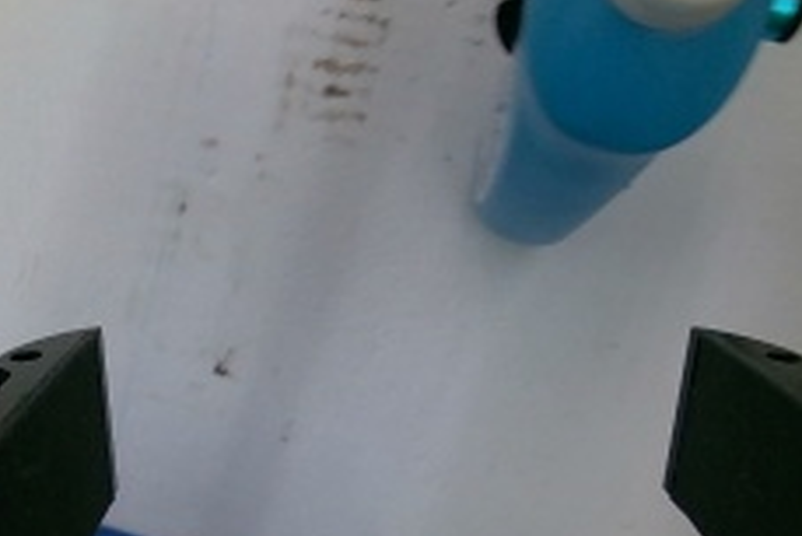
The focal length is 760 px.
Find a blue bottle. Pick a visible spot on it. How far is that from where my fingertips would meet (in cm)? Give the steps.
Where the fingertips would meet: pixel (390, 407), depth ≈ 11.4 cm
Blue bottle: pixel (649, 5), depth ≈ 14.3 cm
Forward = object depth − fingertip depth = 14.3 − 11.4 = 2.9 cm
Right of the fingertips ≈ 5.2 cm
Down from the fingertips ≈ -7.4 cm
Straight-line distance = √(forward² + right² + down²) = √(2.9² + 5.2² + (-7.4)²) = 9.5 cm
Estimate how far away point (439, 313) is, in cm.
34.3
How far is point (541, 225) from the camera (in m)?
0.281
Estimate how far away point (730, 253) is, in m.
0.337
